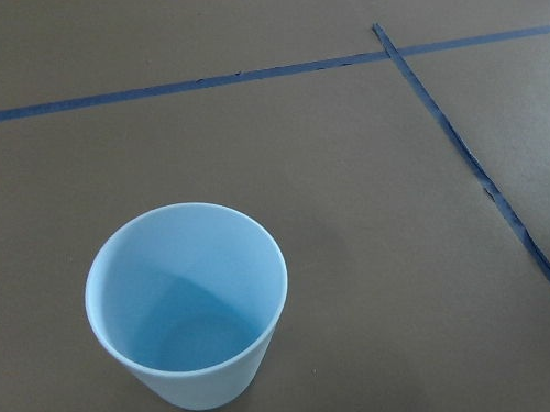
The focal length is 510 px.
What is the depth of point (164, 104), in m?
0.363
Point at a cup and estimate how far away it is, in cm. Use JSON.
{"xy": [186, 290], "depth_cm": 26.0}
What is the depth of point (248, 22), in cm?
42.5
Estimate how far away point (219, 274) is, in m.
0.256
